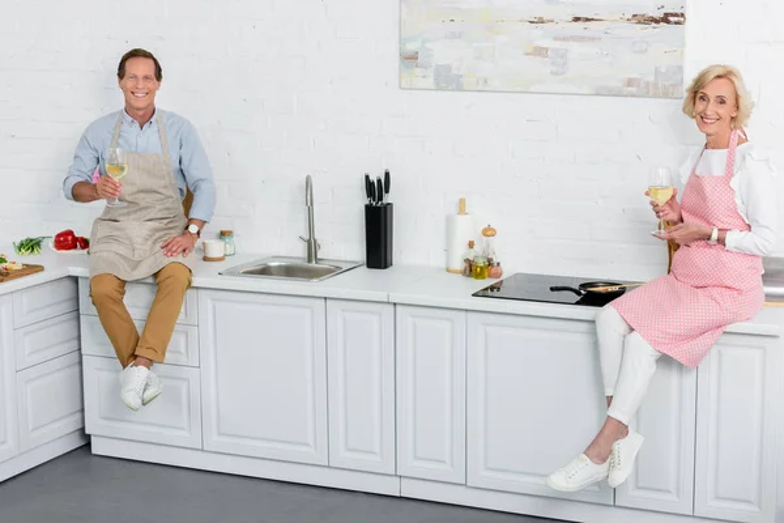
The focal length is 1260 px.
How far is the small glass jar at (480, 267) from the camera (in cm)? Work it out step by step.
Edges: (479, 256), (479, 279)
True size ≈ 8.9 cm
Apparent size = 279 − 256 = 23 px
Depth = focal length × true size ÷ apparent size = 1260 × 8.9 ÷ 23 = 487.6 cm
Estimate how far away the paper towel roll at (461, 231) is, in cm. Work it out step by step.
Edges: (460, 197), (459, 273)
True size ≈ 29.1 cm
Apparent size = √((460 − 459)² + (273 − 197)²) = 76 px
Depth = focal length × true size ÷ apparent size = 1260 × 29.1 ÷ 76 = 482.4 cm
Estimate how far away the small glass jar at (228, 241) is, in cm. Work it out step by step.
Edges: (226, 229), (229, 256)
True size ≈ 11.2 cm
Apparent size = √((229 − 226)² + (256 − 229)²) = 27 px
Depth = focal length × true size ÷ apparent size = 1260 × 11.2 ÷ 27 = 522.7 cm
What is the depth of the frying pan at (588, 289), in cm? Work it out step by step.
Edges: (549, 291), (627, 288)
True size ≈ 27.0 cm
Apparent size = √((627 − 549)² + (291 − 288)²) = 78 px
Depth = focal length × true size ÷ apparent size = 1260 × 27.0 ÷ 78 = 436.2 cm
